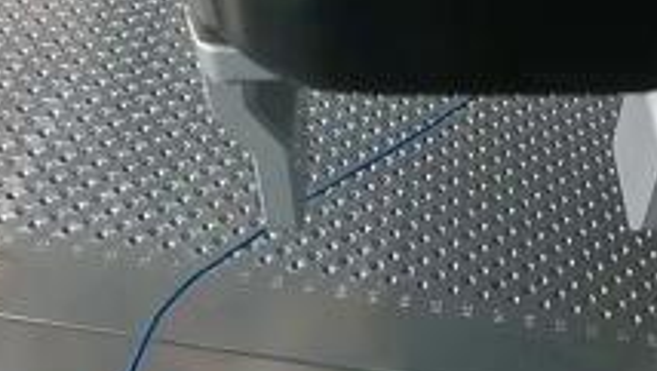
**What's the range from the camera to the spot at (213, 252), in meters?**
around 0.582 meters

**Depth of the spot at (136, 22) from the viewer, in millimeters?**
around 739 millimeters

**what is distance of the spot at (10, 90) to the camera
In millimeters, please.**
around 663 millimeters

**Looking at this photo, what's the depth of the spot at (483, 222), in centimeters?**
around 63.2 centimeters

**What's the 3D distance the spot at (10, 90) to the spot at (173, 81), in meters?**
around 0.110 meters

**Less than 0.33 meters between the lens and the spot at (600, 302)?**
no

